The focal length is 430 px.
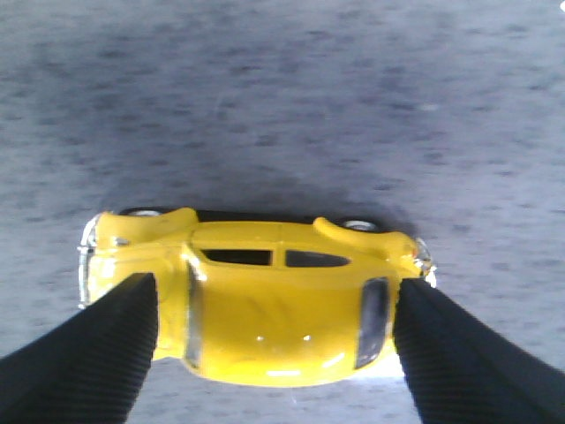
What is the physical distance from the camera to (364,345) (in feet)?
0.391

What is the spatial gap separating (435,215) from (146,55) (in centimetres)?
10.6

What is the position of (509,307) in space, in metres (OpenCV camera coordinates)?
(0.079, 0.036, 0.151)

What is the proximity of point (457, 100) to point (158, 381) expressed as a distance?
0.462 ft

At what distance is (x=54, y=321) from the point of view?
15.4cm

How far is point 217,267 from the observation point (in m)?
0.119

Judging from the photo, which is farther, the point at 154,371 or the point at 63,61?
the point at 154,371

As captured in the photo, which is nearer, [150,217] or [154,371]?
[150,217]

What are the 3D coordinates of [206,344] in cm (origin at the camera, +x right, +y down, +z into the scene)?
(-1.9, 3.8, 11.5)

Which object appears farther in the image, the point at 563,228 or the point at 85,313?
the point at 563,228

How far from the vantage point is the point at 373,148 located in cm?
14.0

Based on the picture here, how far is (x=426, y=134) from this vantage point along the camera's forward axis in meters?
0.139

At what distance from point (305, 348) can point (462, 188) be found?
74mm

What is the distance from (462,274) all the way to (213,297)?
8.6 centimetres

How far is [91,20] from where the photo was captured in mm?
134

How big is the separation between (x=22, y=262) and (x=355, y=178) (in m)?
0.116

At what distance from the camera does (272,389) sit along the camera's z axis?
162 millimetres

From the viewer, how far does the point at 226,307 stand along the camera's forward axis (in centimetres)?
11.6

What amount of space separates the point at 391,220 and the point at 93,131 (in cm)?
10.2

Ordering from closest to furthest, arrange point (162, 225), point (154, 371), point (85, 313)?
point (85, 313) → point (162, 225) → point (154, 371)

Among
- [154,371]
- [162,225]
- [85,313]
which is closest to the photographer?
[85,313]

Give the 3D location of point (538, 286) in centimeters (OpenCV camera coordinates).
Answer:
(8.8, 2.9, 14.9)

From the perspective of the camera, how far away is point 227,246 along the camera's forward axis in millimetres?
124
